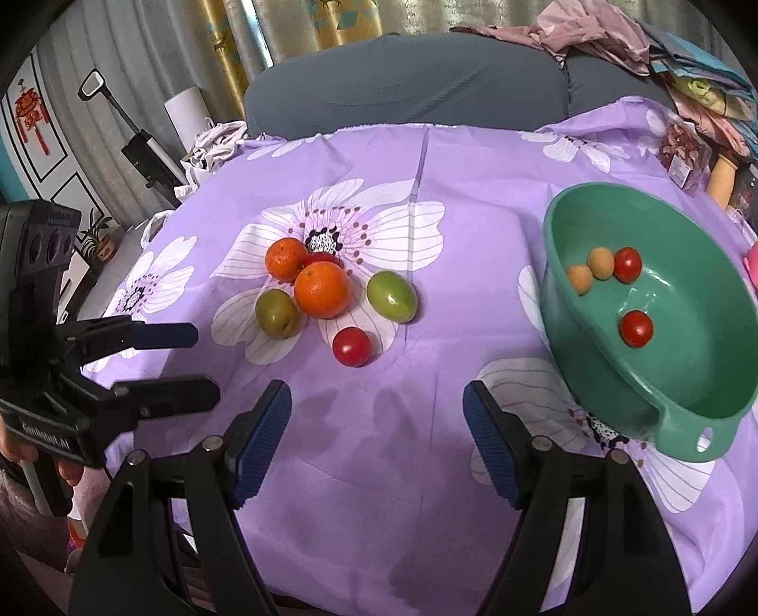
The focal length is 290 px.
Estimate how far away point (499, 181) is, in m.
0.300
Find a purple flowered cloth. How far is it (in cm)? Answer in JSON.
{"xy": [377, 512], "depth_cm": 12.6}
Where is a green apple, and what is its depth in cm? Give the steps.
Location: (391, 294)
Opposite edges: (369, 280), (415, 312)
Apparent span = √((415 − 369)² + (312 − 280)²) = 56 px
Actual span ≈ 4.2 cm
Distance = focal length × actual span ÷ apparent span = 290 × 4.2 ÷ 56 = 21.8 cm
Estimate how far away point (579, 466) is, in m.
0.062
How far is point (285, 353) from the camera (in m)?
0.219
